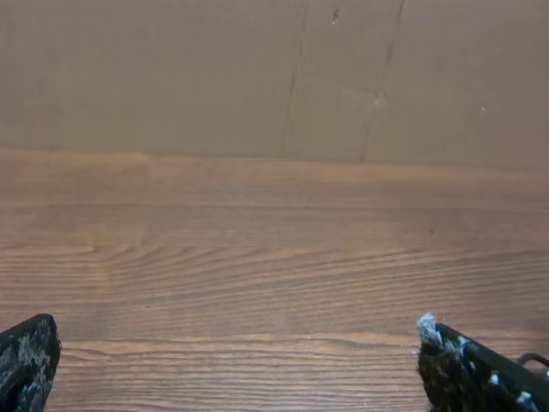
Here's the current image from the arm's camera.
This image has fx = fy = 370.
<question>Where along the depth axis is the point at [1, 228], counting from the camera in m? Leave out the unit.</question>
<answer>0.378</answer>
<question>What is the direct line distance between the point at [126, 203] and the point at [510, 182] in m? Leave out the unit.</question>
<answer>0.634</answer>
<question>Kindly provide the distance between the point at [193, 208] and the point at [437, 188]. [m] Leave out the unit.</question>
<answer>0.393</answer>
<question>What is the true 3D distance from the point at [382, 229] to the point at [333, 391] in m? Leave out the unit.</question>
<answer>0.250</answer>
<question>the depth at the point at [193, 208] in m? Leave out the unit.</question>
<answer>0.464</answer>
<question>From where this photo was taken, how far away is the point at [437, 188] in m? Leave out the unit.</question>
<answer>0.616</answer>
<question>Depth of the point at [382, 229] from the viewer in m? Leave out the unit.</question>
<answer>0.480</answer>
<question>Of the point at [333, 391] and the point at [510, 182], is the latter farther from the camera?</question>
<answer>yes</answer>
